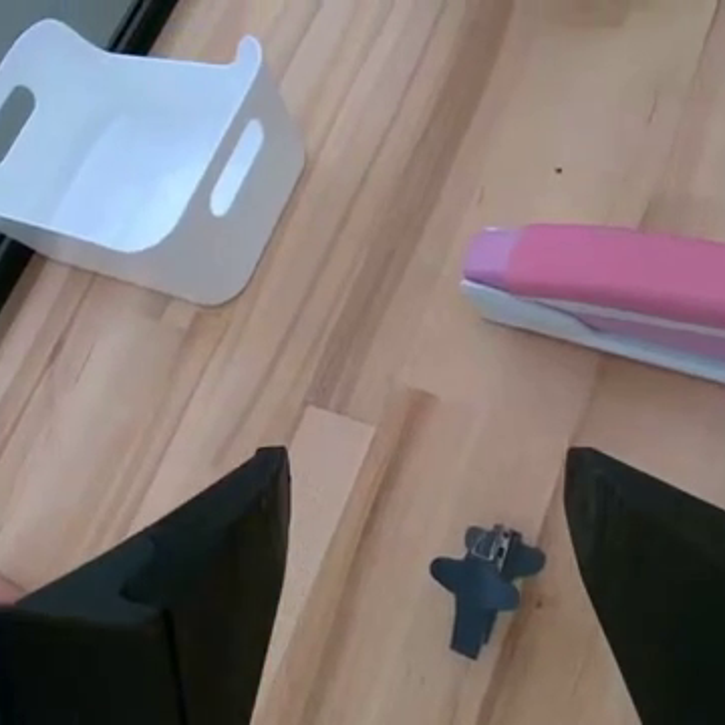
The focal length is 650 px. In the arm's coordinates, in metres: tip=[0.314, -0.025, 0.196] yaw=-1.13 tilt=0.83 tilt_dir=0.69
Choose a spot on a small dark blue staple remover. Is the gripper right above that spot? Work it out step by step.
Small dark blue staple remover: pixel (488, 587)
Going straight down, the gripper lands at: (513, 594)
Error right in the image ~ -0.009 m
Error up in the image ~ 0.003 m
Image right, in the arm's axes = (cos(yaw), sin(yaw)) = (cos(-1.13), sin(-1.13)) = (0.427, -0.904)
Image up, in the arm's axes = (-sin(yaw), cos(yaw)) = (0.904, 0.427)
Move = error right * image right + error up * image up = -0.009 * (0.427, -0.904) + 0.003 * (0.904, 0.427) = (-0.001, 0.009) m
New position = tip + move = (0.314, -0.025) + (-0.001, 0.009) = (0.313, -0.016) m
Distance to move = sqrt((-0.001)**2 + 0.009**2) = 0.009 m
Lined up (within 0.02 m)? 0.009 < 0.02, so yes
